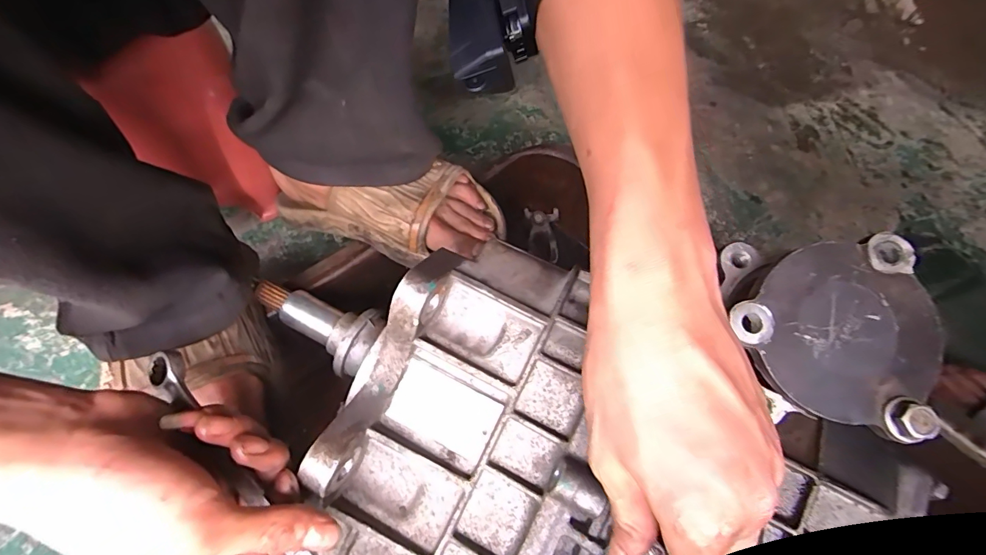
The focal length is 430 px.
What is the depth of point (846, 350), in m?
0.17
